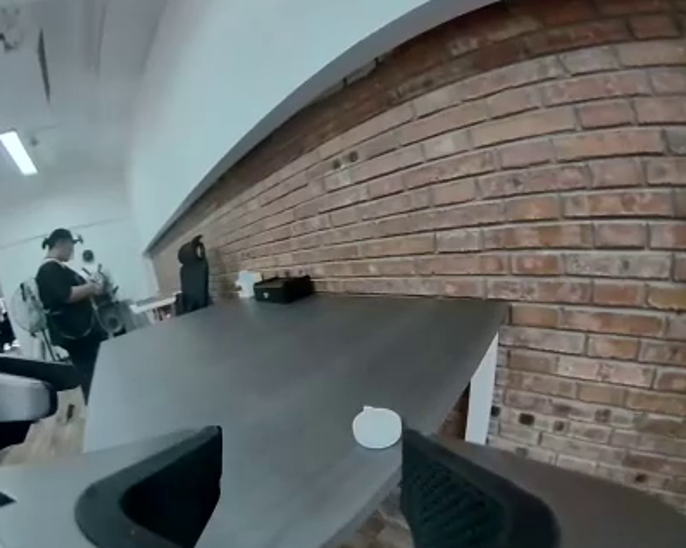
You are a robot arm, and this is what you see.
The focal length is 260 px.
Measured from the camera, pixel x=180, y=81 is 1257mm away.
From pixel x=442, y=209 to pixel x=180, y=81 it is 1728mm.
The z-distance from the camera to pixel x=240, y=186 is 1288mm.
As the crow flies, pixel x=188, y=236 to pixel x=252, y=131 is 1496mm.
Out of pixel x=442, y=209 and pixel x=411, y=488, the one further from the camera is pixel x=442, y=209.
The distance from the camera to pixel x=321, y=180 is 912mm.
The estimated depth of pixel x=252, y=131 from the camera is 918mm.
